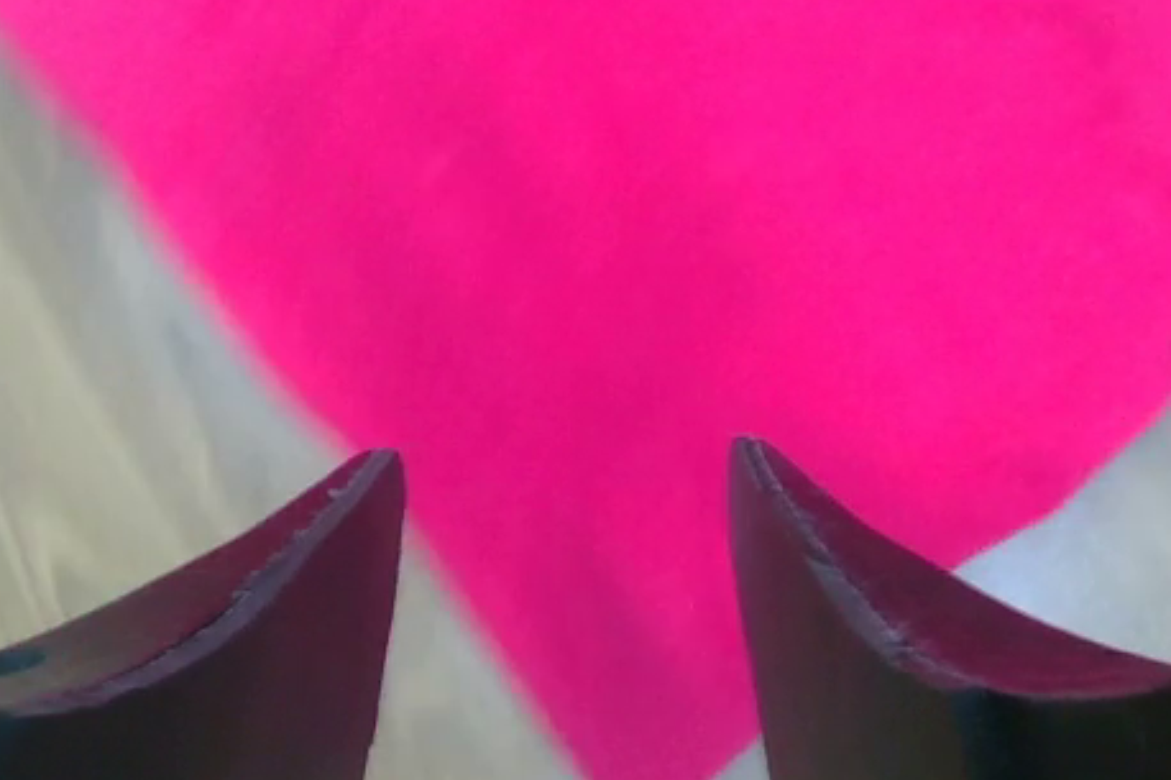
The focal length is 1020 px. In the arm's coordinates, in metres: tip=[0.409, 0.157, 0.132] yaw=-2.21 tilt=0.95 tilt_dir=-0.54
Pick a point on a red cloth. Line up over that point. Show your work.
Red cloth: at (620, 93)
Going straight down, the gripper lands at: (630, 438)
Offset right in the picture ≈ -0.001 m
Offset up in the picture ≈ 0.082 m
Picture right, in the arm's axes = (cos(yaw), sin(yaw)) = (cos(-2.21), sin(-2.21)) = (-0.597, -0.803)
Picture up, in the arm's axes = (-sin(yaw), cos(yaw)) = (0.803, -0.597)
Move = offset right × picture right + offset up × picture up = -0.001 × (-0.597, -0.803) + 0.082 × (0.803, -0.597) = (0.066, -0.048) m
Goal = tip + move = (0.409, 0.157) + (0.066, -0.048) = (0.475, 0.109) m
Length of the move = √(0.066² + (-0.048)²) = 0.082 m
Lined up already (within 0.02 m)? 0.082 ≥ 0.02, so no
